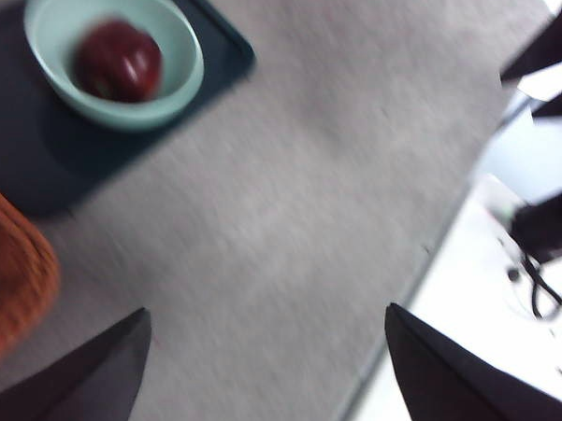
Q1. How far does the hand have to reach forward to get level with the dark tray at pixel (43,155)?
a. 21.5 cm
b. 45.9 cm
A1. a

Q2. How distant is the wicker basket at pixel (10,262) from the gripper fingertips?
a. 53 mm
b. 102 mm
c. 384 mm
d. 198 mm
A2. d

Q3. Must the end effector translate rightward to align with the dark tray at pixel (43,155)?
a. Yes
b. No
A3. b

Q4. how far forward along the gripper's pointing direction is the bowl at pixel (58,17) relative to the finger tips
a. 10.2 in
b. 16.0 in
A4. a

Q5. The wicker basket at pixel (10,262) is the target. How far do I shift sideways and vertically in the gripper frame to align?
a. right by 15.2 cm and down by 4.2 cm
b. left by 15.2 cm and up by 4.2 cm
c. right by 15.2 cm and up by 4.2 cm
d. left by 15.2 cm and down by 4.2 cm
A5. d

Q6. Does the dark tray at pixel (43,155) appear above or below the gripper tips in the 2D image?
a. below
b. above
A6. b

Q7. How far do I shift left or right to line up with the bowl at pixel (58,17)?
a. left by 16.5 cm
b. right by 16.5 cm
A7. a

